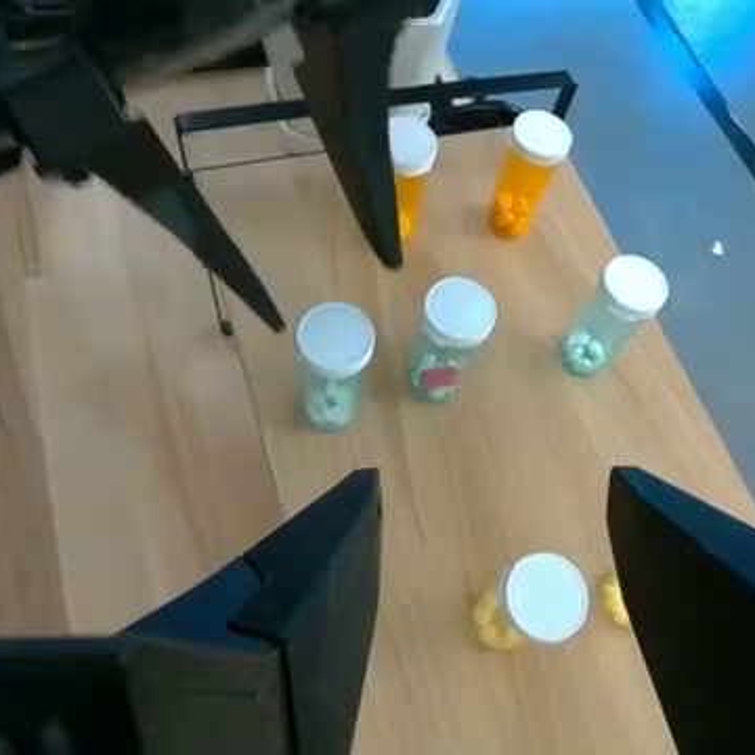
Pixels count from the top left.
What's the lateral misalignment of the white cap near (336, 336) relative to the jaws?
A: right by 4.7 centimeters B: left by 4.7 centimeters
B
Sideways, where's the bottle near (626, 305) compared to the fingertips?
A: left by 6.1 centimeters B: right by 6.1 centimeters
B
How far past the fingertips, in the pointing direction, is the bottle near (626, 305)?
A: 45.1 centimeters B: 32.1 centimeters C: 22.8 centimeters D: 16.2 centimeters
D
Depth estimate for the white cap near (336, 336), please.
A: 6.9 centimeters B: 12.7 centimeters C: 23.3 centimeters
C
